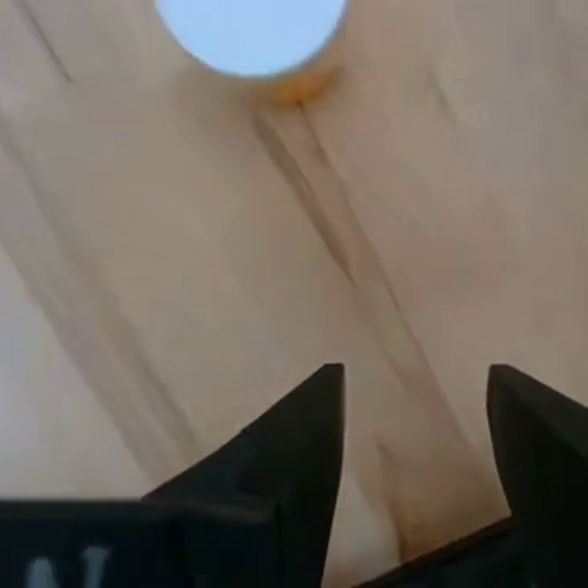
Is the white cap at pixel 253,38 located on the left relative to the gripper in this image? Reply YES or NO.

YES

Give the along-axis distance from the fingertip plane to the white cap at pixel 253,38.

1.3 in

